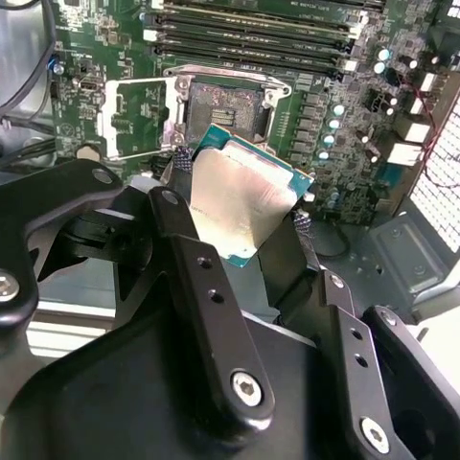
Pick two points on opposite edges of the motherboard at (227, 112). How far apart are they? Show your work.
True size ≈ 29.8 cm
Edge pixels: (54, 112), (420, 112)
Size in the image = 420 - 54 = 366 px
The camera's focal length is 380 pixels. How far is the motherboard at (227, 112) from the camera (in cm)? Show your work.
Depth = focal length × true size / size in the image = 380 × 29.8 / 366 = 30.9 cm
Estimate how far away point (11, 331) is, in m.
0.060
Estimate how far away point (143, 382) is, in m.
0.062
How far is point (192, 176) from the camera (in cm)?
14.2
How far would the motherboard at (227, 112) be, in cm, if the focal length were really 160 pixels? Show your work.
Depth = focal length × true size / size in the image = 160 × 29.8 / 366 = 13.0 cm
